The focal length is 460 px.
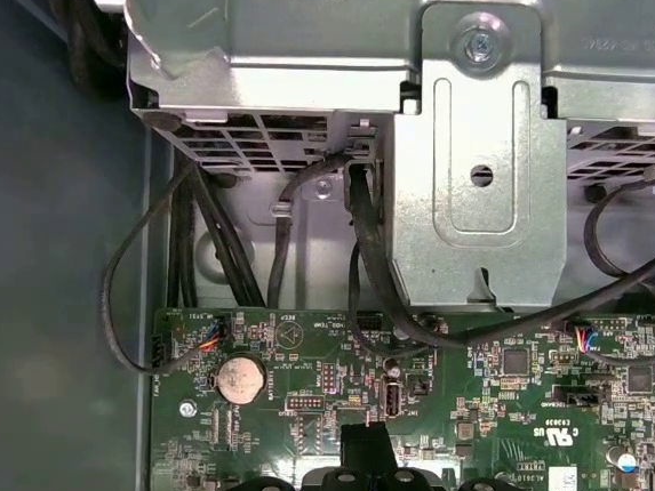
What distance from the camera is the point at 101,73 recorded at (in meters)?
0.142

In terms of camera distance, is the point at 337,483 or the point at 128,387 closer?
the point at 337,483

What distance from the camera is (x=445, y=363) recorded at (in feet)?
0.659

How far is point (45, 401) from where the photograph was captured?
131mm

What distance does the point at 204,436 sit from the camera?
0.654 feet

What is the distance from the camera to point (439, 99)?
125mm

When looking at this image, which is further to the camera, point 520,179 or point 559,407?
point 559,407

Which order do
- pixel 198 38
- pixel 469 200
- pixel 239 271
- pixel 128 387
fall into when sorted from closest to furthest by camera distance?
pixel 198 38, pixel 469 200, pixel 128 387, pixel 239 271

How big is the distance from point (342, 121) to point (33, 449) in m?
0.127

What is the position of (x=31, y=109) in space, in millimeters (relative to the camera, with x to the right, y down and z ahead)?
(-81, -37, 126)

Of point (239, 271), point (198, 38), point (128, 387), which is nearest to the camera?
point (198, 38)

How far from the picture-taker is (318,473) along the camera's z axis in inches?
4.25

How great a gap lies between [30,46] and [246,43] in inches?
2.31

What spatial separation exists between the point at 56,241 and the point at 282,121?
3.02 inches

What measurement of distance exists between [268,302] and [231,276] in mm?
21

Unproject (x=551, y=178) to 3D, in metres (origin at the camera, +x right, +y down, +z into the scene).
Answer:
(0.062, -0.018, 0.123)

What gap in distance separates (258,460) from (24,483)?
98 mm

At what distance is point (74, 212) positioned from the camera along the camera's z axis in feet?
0.479

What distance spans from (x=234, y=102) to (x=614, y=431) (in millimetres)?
212

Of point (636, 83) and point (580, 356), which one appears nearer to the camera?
point (636, 83)

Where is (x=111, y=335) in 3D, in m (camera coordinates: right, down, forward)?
(-0.076, 0.032, 0.160)

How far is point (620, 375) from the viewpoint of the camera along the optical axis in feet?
0.658

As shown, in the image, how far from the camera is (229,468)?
0.199 meters
